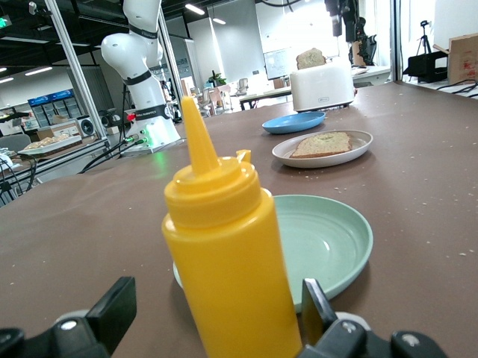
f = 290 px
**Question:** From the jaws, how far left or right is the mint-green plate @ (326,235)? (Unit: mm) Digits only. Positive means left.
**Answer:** -104

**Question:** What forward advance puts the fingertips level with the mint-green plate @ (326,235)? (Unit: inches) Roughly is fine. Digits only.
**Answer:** 6

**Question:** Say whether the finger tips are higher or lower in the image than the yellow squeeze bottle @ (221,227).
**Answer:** lower

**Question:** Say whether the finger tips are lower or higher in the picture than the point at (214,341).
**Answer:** higher

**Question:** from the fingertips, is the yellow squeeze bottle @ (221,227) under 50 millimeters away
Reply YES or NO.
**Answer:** NO

